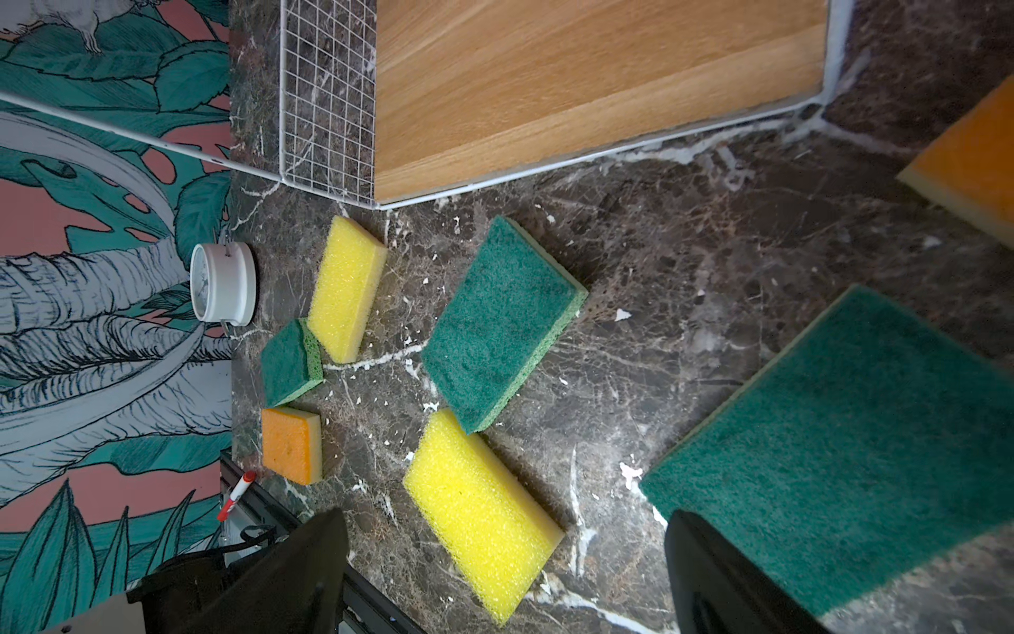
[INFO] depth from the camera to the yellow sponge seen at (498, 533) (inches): 9
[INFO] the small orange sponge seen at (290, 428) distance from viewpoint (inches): 16
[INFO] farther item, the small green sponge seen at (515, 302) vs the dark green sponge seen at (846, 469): small green sponge
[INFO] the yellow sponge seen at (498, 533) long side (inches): 4
